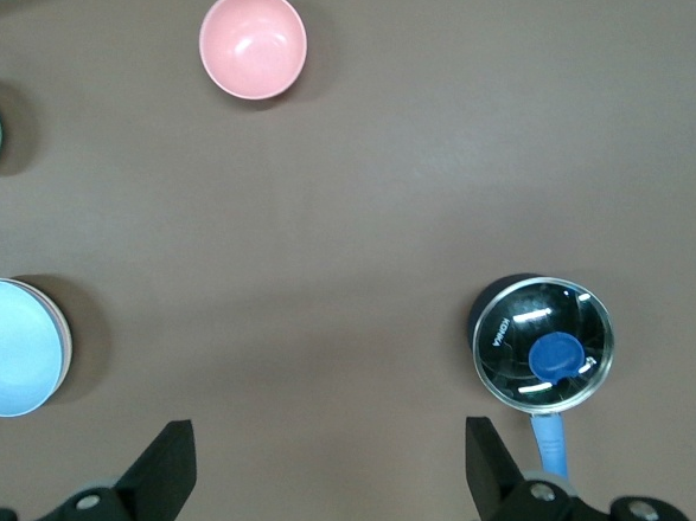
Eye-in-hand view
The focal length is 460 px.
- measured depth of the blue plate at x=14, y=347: 0.675 m
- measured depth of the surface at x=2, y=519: 0.100 m
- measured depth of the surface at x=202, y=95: 0.638 m
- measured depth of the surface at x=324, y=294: 0.650 m
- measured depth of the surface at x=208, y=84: 0.636 m
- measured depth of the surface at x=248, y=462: 0.687 m
